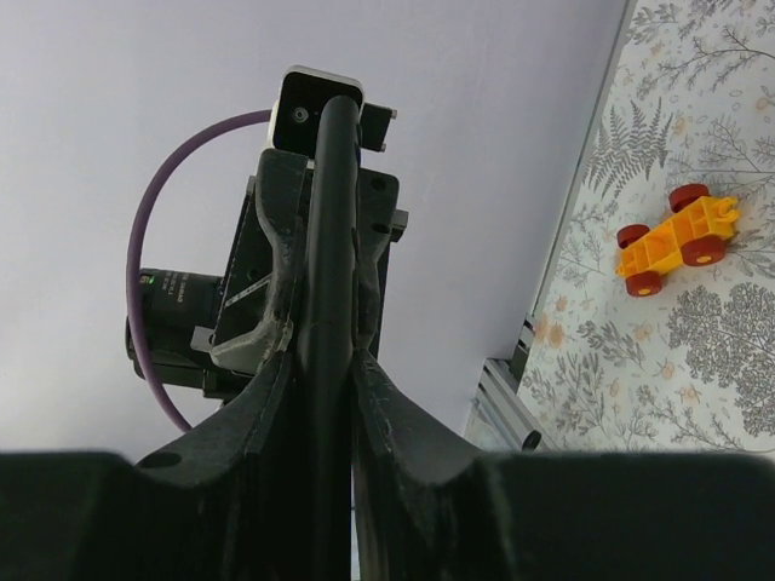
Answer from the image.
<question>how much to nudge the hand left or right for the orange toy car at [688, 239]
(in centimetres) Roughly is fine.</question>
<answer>right: 29</answer>
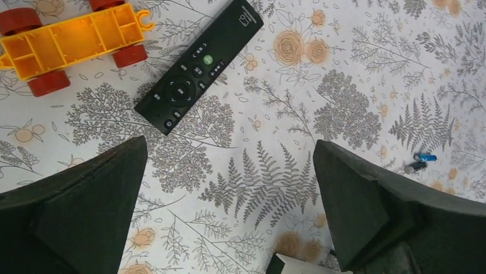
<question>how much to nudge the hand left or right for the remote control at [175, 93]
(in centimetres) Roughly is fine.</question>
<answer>left: 5</answer>
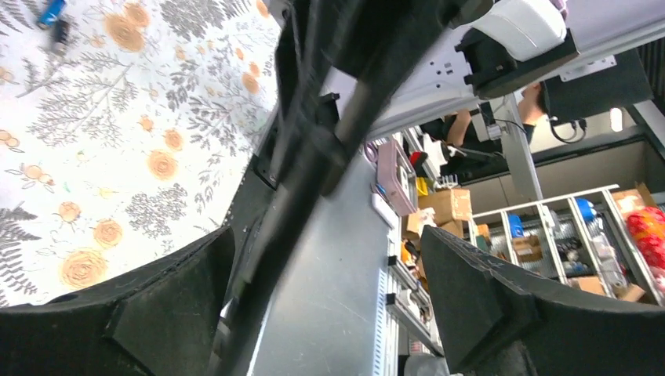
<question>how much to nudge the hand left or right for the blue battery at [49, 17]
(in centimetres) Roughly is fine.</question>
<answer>left: 29</answer>
